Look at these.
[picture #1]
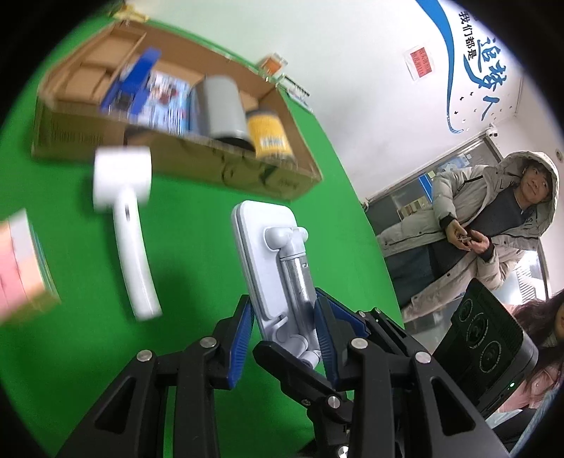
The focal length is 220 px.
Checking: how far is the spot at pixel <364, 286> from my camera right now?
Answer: The distance from the camera to the spot at pixel <364, 286> is 46.7 centimetres.
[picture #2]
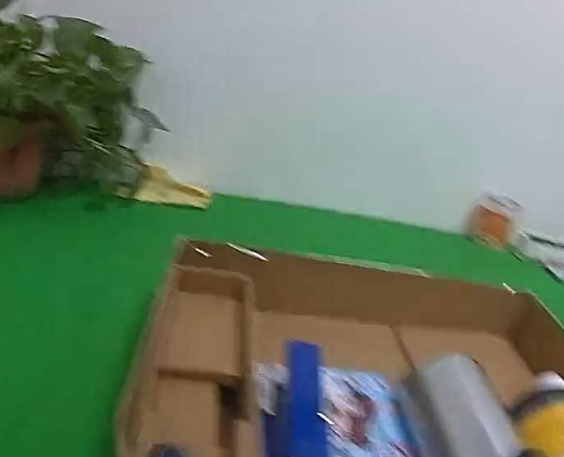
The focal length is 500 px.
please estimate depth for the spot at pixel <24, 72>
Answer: Measured from the camera, the spot at pixel <24, 72> is 75.1 centimetres away.
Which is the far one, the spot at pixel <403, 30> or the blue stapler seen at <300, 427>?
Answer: When the spot at pixel <403, 30> and the blue stapler seen at <300, 427> are compared by camera distance, the farther is the spot at pixel <403, 30>.
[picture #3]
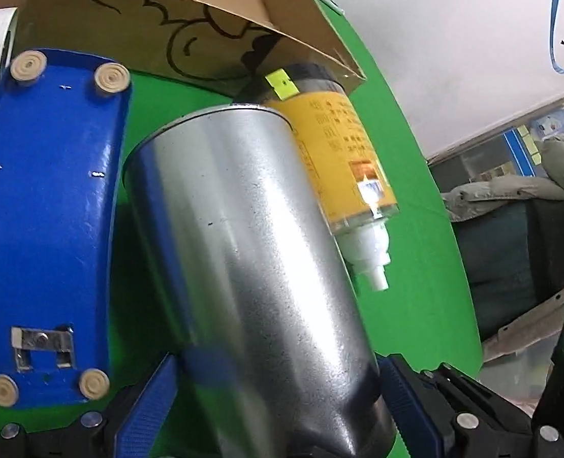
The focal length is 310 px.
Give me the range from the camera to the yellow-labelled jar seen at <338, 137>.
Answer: In camera coordinates, the yellow-labelled jar seen at <338, 137> has a depth of 16.8 centimetres.
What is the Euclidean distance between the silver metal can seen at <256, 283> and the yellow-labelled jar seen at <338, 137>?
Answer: The actual distance between the silver metal can seen at <256, 283> and the yellow-labelled jar seen at <338, 137> is close to 10.6 centimetres.
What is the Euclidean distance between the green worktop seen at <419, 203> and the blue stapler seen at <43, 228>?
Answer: Measured in 3D, the distance from the green worktop seen at <419, 203> to the blue stapler seen at <43, 228> is 47.7 centimetres.
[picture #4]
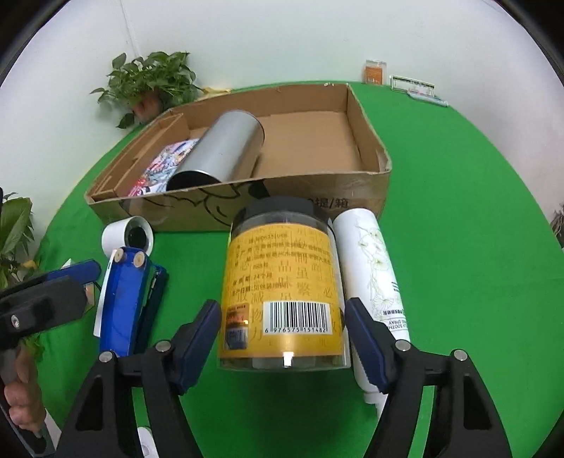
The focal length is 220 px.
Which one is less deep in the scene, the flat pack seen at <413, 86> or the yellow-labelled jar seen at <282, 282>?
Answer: Of the flat pack seen at <413, 86> and the yellow-labelled jar seen at <282, 282>, the one in front from the camera's view is the yellow-labelled jar.
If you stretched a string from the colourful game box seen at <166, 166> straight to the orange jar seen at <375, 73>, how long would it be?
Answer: The segment joining the colourful game box seen at <166, 166> and the orange jar seen at <375, 73> has a length of 76.2 centimetres.
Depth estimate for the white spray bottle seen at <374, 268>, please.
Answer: The camera sees the white spray bottle seen at <374, 268> at a depth of 15.7 centimetres.
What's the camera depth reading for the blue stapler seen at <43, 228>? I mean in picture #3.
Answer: Looking through the camera, the blue stapler seen at <43, 228> is about 8.5 centimetres away.
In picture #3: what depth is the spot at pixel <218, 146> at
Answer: The spot at pixel <218, 146> is at a depth of 10.6 centimetres.
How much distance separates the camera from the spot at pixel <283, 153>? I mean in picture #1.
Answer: Along the camera's viewing axis, the spot at pixel <283, 153> is 27.0 centimetres out.
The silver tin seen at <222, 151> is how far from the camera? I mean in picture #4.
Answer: Along the camera's viewing axis, the silver tin seen at <222, 151> is 23.5 centimetres out.
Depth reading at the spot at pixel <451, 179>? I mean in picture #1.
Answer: The distance between the camera and the spot at pixel <451, 179> comes out to 66.6 centimetres.
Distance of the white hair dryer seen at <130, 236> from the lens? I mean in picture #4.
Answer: The photo places the white hair dryer seen at <130, 236> at a depth of 23.2 centimetres.
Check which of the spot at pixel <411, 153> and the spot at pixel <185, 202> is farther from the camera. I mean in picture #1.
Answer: Between the spot at pixel <411, 153> and the spot at pixel <185, 202>, the more distant from the lens is the spot at pixel <411, 153>.
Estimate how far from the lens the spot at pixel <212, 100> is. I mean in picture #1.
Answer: The distance between the camera and the spot at pixel <212, 100> comes out to 22.8 centimetres.
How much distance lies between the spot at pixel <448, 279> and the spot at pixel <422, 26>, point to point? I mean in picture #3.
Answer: Measured point to point, the spot at pixel <448, 279> and the spot at pixel <422, 26> are 115.2 centimetres apart.
